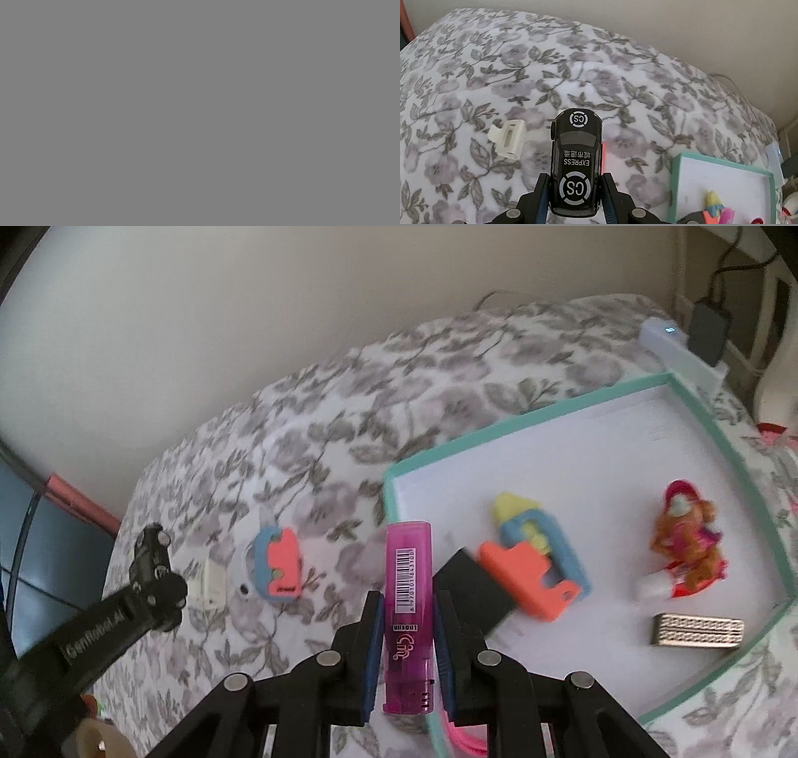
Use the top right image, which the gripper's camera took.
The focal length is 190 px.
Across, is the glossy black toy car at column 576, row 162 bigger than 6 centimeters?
no

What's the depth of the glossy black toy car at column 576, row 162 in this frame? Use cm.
10.4 centimeters

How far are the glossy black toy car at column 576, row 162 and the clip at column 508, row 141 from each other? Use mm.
162 millimeters

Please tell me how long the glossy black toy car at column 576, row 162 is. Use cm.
6.9 centimeters

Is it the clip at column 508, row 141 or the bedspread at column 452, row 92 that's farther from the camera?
the bedspread

